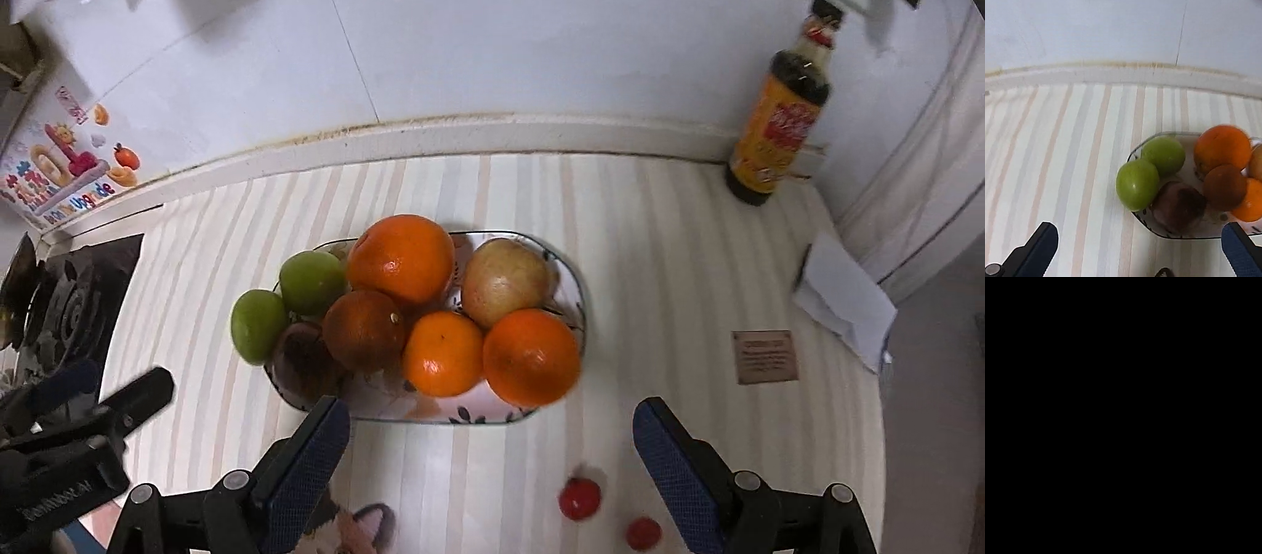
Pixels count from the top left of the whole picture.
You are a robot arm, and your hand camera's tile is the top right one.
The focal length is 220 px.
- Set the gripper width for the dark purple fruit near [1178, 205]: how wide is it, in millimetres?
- I'd say 55 millimetres.
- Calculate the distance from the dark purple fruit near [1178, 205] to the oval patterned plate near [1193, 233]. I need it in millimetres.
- Approximately 60 millimetres.
